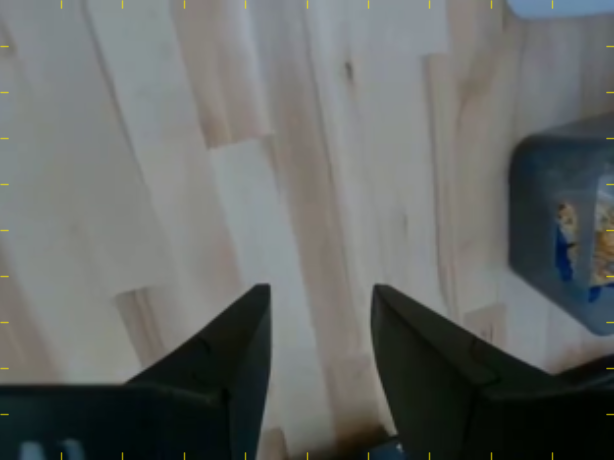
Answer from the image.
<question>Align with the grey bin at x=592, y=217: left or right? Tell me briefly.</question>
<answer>right</answer>
